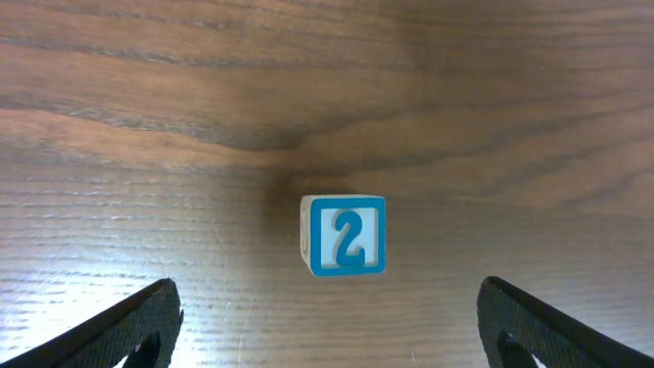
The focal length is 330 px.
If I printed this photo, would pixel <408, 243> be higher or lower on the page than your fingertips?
Higher
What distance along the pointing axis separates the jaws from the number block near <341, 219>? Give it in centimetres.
Approx. 3.7 centimetres
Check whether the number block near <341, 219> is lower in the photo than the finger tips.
No
